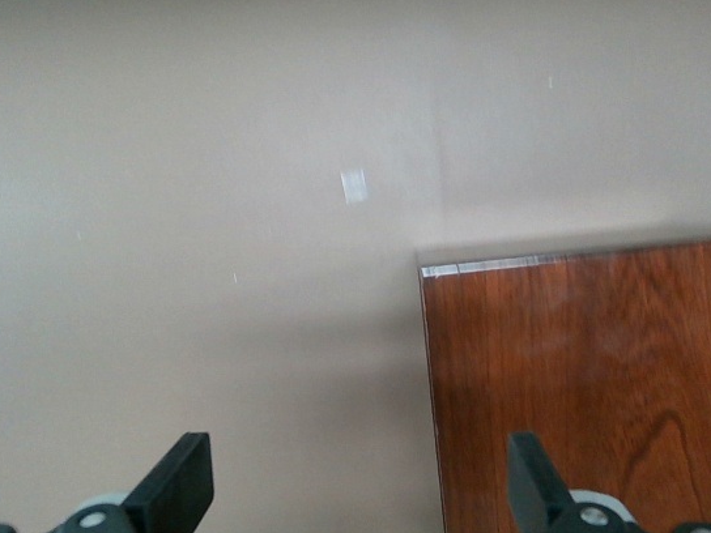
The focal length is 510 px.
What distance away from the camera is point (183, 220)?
561 mm

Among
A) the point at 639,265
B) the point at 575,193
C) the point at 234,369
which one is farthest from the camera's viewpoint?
the point at 234,369

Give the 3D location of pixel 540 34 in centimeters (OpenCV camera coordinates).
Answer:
(18.9, -23.8, 50.9)

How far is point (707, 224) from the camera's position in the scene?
50.9 cm

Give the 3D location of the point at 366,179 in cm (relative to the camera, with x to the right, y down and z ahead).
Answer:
(1.2, -9.2, 53.9)

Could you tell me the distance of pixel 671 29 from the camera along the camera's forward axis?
0.497 metres

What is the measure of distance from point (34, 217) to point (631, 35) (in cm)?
66.8

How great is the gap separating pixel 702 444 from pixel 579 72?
0.368m

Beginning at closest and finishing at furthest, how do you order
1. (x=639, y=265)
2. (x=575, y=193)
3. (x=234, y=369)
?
(x=639, y=265) → (x=575, y=193) → (x=234, y=369)

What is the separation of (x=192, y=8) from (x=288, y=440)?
0.480 m

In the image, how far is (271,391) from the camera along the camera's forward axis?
568 mm

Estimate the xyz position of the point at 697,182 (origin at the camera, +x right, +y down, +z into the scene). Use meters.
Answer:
(0.354, -0.087, 0.507)

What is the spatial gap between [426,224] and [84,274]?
0.385 metres

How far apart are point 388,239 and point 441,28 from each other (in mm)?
225

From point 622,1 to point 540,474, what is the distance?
0.544 m

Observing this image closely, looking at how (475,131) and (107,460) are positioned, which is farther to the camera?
(107,460)

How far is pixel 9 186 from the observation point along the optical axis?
57.6cm

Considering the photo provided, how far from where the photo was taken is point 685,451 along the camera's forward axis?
32.8cm

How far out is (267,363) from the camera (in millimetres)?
566

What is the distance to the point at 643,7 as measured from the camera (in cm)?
49.8

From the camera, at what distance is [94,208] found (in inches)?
22.40

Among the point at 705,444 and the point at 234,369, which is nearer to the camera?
the point at 705,444

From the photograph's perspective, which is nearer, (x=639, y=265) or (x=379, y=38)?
(x=639, y=265)
